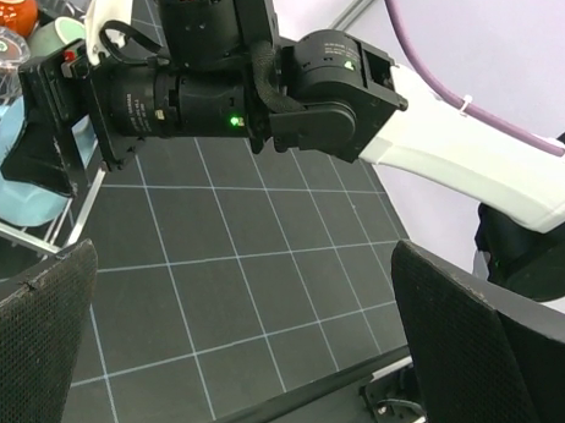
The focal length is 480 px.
> If you measured from the camera, would pixel x=181, y=305 or pixel x=26, y=165 be closer?
Pixel x=26, y=165
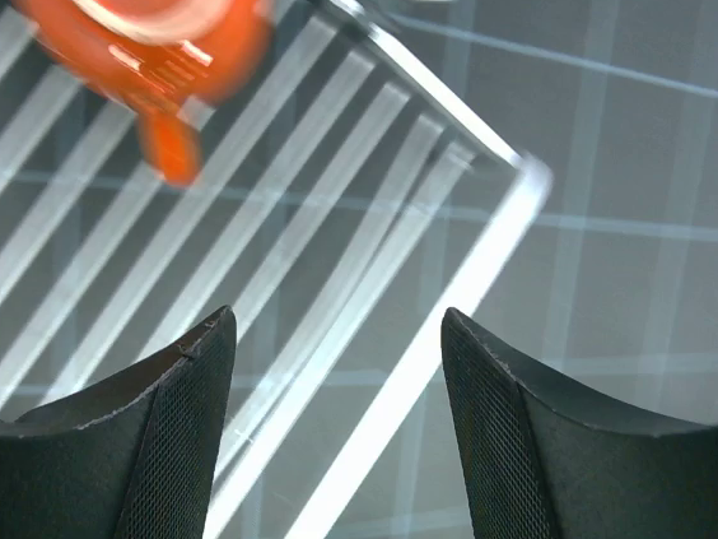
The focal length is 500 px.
> If you measured from the camera, would pixel x=600, y=70 or pixel x=172, y=520 be closer?
Pixel x=172, y=520
